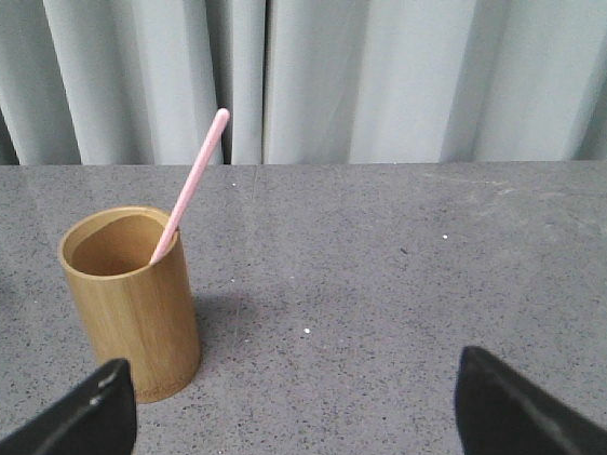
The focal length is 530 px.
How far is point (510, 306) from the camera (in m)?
0.493
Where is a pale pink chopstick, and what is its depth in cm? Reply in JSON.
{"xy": [221, 118], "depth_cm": 32.7}
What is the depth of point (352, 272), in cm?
53.2
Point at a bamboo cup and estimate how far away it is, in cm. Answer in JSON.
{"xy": [135, 307], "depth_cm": 34.8}
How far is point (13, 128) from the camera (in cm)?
68.9
